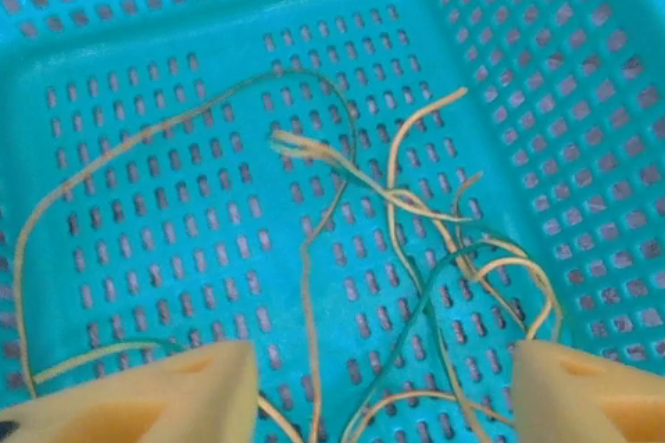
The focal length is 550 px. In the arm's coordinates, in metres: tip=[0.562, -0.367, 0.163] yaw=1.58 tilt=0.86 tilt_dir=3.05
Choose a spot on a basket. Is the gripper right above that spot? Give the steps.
Basket: at (592, 39)
Where the gripper would land: (348, 389)
Error right in the image ≈ 0.074 m
Error up in the image ≈ 0.105 m
Image right, in the arm's axes = (cos(yaw), sin(yaw)) = (cos(1.58), sin(1.58)) = (-0.009, 1.000)
Image up, in the arm's axes = (-sin(yaw), cos(yaw)) = (-1.000, -0.009)
Move = error right × image right + error up × image up = 0.074 × (-0.009, 1.000) + 0.105 × (-1.000, -0.009) = (-0.106, 0.073) m
New position = tip + move = (0.562, -0.367) + (-0.106, 0.073) = (0.456, -0.294) m
Length of the move = √((-0.106)² + 0.073²) = 0.129 m
Lined up (within 0.02 m)? 0.129 ≥ 0.02, so no
